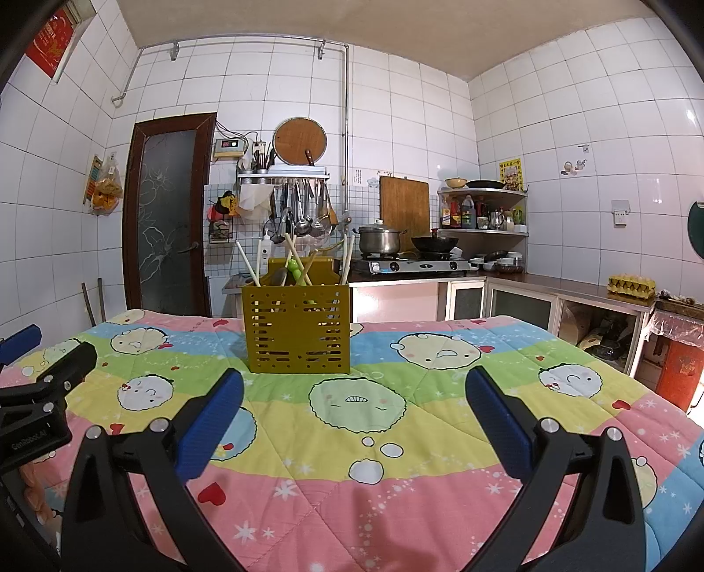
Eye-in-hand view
Compared with the spot at (342, 105), the spot at (417, 180) is farther from the lens by 30 cm.
The depth at the spot at (197, 361) is 38 cm.
Comparing how far the spot at (350, 412) and the spot at (286, 225) are from the camera, the nearer is the spot at (350, 412).
The spot at (457, 278) has a depth from the camera of 152 cm.
The spot at (126, 345) has a depth from the camera of 39 cm.
The Euclidean distance from the spot at (457, 278) to the spot at (197, 361) measures 145 cm.
